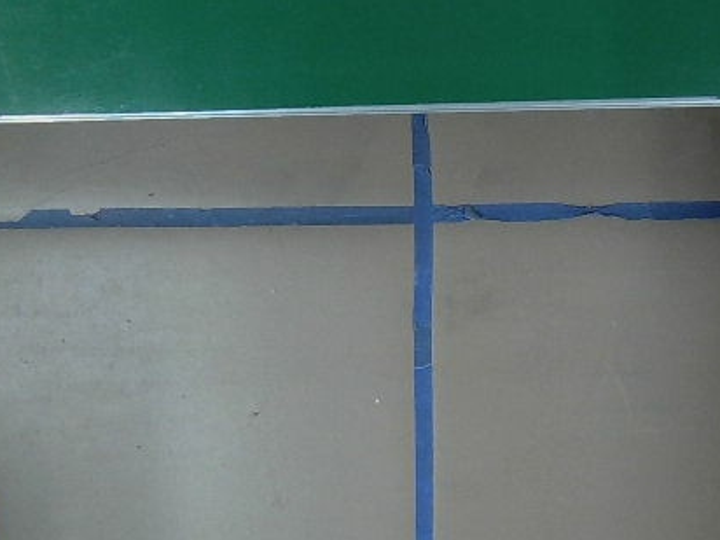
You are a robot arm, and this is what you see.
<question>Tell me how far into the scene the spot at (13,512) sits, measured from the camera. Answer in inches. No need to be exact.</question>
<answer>18 inches.</answer>
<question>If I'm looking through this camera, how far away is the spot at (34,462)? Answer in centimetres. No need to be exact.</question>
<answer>47 centimetres.</answer>
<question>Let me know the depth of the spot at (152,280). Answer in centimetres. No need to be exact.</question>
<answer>45 centimetres.</answer>
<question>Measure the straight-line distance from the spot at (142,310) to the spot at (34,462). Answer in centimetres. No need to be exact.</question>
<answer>11 centimetres.</answer>
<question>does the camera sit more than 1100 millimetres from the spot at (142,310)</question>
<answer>Nope.</answer>
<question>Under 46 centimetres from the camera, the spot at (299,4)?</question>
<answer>Yep.</answer>
